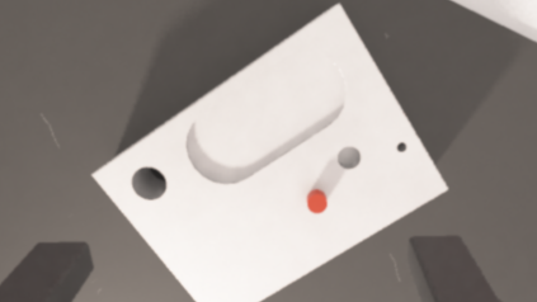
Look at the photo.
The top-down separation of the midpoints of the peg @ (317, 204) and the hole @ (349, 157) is 1 inch.
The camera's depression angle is 76°.
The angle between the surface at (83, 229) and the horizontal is 0°.
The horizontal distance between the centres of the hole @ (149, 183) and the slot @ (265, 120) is 2 inches.
